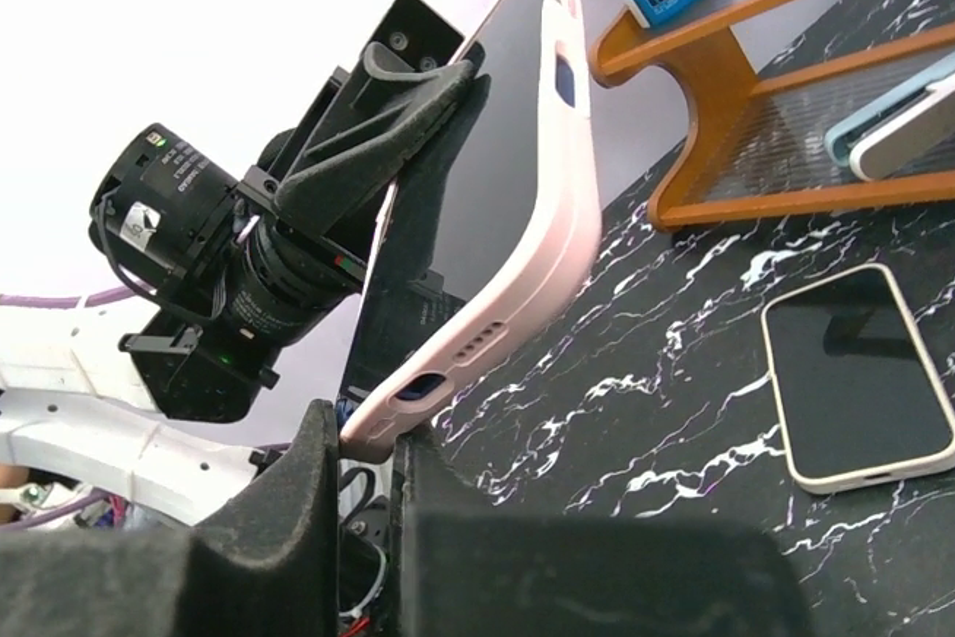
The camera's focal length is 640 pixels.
The approach-axis offset between the TCP and the white-rimmed phone case located at [933, 462] is 0.058 m.
For alignment with the white-rimmed phone case located at [933, 462], the direction of travel is right.
Straight-line range from the fingertips to the pink case located at [533, 287]: 0.072 m.
